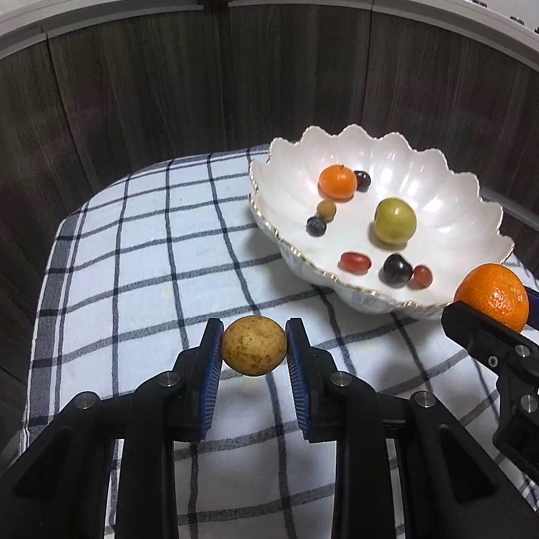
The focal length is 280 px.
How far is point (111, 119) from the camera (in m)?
0.447
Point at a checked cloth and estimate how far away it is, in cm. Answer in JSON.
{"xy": [147, 264], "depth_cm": 27.2}
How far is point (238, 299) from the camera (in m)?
0.243
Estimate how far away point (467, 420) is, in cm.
14.5
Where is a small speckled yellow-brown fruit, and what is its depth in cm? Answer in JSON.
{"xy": [254, 345], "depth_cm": 10.2}
